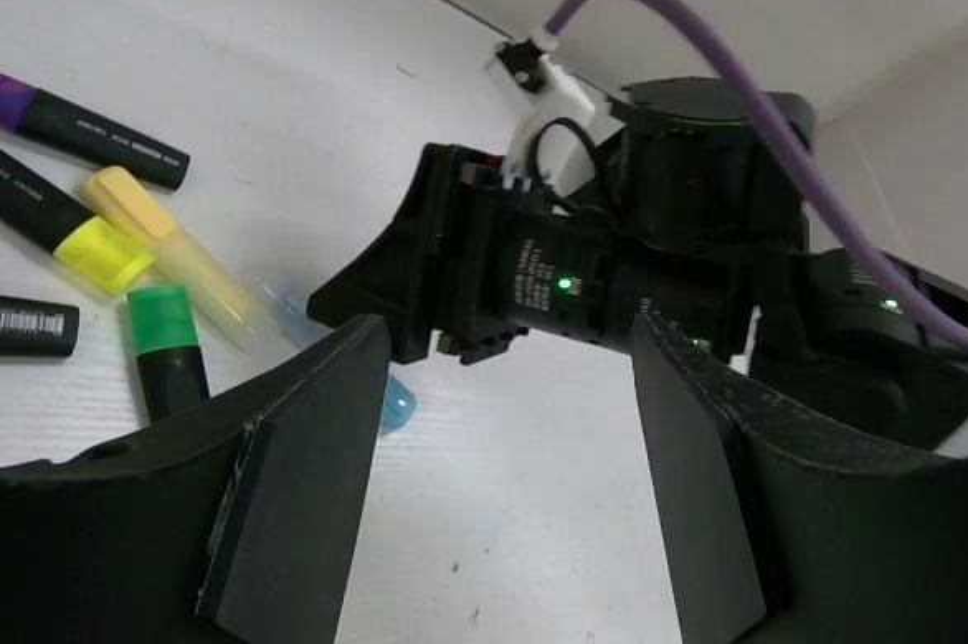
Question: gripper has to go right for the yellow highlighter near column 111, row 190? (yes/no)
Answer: no

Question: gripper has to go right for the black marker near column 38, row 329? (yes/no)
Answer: no

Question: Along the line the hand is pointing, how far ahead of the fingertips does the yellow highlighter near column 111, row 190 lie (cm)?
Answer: 14

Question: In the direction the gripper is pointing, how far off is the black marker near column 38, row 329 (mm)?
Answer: 63

